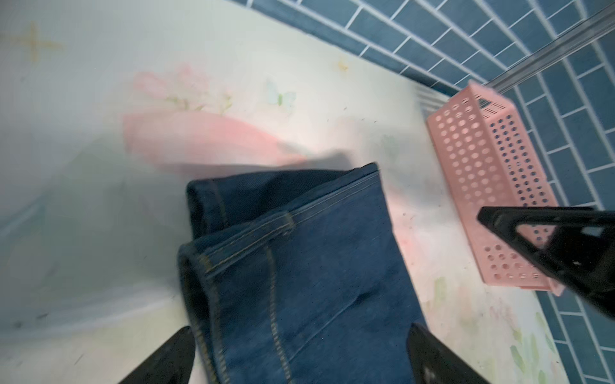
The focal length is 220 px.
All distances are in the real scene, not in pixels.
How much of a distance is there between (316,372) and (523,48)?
730 mm

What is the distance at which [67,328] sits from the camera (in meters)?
0.124

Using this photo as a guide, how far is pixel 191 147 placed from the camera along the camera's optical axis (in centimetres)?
18.7

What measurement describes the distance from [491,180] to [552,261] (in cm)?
21.5

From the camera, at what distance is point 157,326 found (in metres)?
0.144

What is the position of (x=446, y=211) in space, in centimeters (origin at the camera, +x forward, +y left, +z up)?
(38.2, -26.1, -0.4)

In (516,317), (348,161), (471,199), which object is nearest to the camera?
(348,161)

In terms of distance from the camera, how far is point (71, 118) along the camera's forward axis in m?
0.151

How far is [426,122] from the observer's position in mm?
427

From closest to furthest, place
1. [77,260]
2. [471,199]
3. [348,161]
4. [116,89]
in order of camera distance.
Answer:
[77,260]
[116,89]
[348,161]
[471,199]

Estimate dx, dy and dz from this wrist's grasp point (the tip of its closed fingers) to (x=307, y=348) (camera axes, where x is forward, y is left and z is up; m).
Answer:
(0.067, -0.007, -0.047)

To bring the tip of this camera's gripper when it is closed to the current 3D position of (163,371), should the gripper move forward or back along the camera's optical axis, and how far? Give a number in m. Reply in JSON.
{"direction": "back", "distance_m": 0.024}

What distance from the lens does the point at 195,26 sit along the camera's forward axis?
221 millimetres

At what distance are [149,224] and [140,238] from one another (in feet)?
0.033

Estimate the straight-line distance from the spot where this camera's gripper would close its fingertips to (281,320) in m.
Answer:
0.060

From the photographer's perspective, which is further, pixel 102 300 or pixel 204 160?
pixel 204 160

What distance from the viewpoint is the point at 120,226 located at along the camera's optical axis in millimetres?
149

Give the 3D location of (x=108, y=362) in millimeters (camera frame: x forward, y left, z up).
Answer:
(129, 115, -86)

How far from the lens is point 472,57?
47.0 centimetres

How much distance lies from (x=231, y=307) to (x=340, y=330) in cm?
10.0

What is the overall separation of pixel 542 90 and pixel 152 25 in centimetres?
78.0

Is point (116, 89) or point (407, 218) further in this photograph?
point (407, 218)

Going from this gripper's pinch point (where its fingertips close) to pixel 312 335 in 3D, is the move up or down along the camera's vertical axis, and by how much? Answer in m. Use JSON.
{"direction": "down", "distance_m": 0.040}

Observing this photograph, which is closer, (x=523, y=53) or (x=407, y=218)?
(x=407, y=218)

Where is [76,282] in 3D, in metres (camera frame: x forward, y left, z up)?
(0.131, 0.136, -0.042)

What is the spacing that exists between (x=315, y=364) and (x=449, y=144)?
0.419 meters

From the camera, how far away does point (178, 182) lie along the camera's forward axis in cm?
17.4
